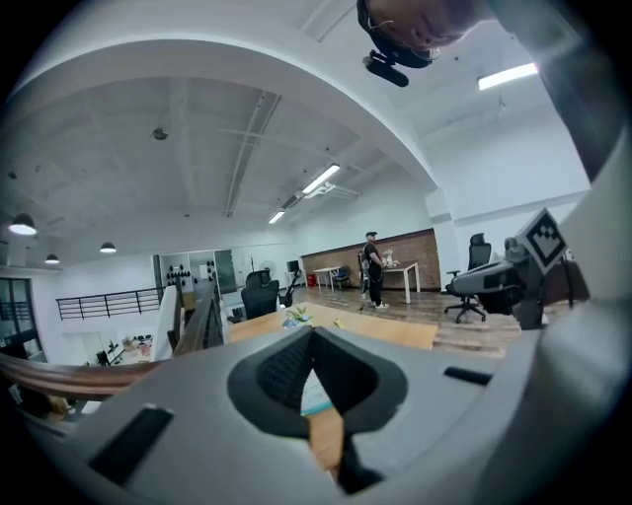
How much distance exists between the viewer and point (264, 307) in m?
1.635

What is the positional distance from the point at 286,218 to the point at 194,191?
3.647 m

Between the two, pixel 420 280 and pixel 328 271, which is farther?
pixel 328 271

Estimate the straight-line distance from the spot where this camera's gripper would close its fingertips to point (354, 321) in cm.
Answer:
90.7

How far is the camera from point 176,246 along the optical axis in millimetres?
4345

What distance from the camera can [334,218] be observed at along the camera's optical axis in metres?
4.795

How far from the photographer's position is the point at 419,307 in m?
2.310

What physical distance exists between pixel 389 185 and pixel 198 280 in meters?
7.206

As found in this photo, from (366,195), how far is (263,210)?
3.850m

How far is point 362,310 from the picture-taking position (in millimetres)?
2792

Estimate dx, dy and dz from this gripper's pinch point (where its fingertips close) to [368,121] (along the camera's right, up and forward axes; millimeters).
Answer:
(413, 1063, 779)

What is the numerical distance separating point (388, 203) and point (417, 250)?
133.3 cm

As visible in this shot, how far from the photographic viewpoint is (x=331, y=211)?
4.859 meters

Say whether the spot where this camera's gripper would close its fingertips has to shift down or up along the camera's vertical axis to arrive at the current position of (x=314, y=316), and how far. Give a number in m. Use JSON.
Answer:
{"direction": "down", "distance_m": 0.438}

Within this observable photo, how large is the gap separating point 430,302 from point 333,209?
3.744m

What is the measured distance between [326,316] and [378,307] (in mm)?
2160

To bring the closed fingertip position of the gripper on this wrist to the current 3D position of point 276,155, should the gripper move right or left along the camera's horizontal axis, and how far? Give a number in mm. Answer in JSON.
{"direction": "left", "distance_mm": 779}

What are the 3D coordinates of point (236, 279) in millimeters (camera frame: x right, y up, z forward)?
(-2965, -1039, 5287)

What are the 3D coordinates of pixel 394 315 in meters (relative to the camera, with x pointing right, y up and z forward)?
(1.395, -1.089, 2.291)

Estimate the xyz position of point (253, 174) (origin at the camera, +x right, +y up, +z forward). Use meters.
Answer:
(-1.456, 1.891, 3.191)

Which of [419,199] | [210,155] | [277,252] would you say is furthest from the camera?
[277,252]

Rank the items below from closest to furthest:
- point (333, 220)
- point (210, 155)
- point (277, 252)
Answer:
point (210, 155), point (333, 220), point (277, 252)

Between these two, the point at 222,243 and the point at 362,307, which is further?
the point at 222,243

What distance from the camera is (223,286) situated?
206.43 inches

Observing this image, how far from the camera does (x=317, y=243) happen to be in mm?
5535

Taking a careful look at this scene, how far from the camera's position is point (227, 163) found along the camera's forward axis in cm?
266.4

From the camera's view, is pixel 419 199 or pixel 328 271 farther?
pixel 328 271
